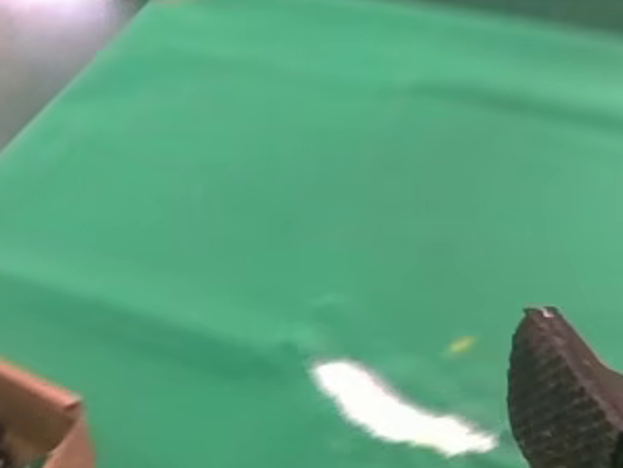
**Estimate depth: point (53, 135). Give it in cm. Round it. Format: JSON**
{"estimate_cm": 64}

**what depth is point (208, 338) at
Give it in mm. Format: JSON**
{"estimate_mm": 502}

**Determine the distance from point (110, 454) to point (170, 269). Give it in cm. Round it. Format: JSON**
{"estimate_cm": 13}

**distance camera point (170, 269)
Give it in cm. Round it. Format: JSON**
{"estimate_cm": 54}

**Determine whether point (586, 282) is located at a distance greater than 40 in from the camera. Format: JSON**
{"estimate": false}

